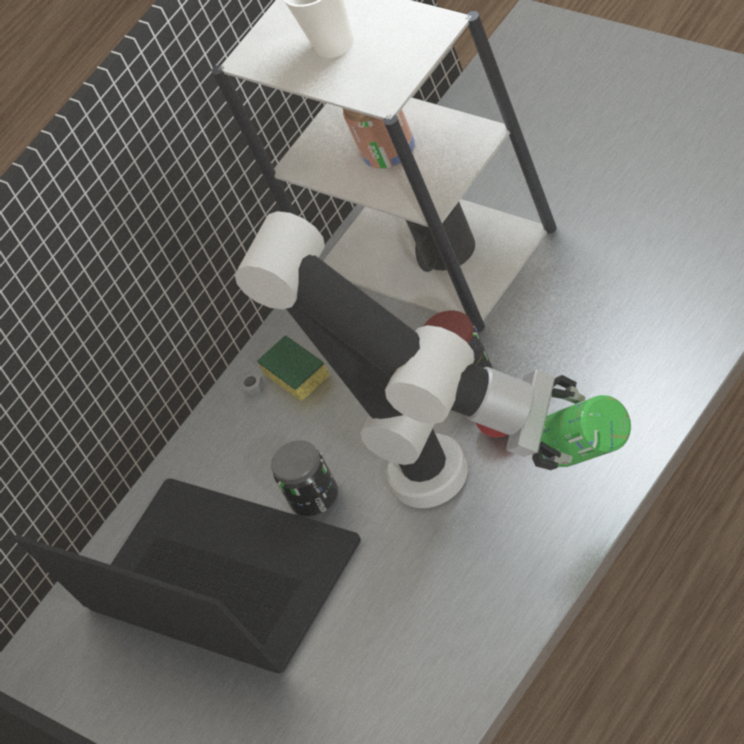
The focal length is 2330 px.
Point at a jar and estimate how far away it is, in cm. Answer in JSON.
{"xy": [588, 428], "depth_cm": 305.7}
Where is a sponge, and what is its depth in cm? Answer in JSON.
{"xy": [293, 367], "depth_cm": 357.5}
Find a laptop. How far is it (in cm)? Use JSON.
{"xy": [216, 561], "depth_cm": 341.2}
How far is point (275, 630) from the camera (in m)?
3.302
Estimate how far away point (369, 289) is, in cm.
367.8
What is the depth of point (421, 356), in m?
3.029
